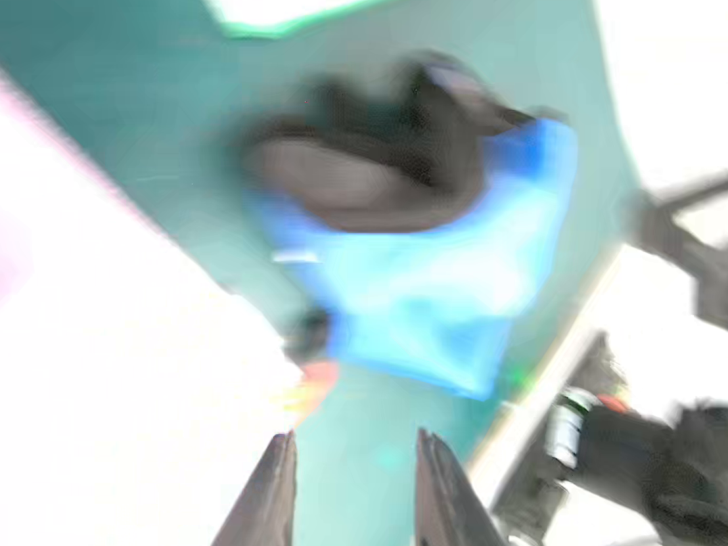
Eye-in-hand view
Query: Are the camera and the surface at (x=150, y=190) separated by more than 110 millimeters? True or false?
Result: true
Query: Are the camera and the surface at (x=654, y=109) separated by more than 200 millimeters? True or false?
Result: true
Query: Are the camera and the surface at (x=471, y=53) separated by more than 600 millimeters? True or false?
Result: false
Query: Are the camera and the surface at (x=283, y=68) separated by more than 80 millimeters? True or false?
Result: true
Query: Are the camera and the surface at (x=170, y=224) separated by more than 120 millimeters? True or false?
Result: true
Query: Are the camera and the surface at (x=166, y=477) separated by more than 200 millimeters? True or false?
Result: false
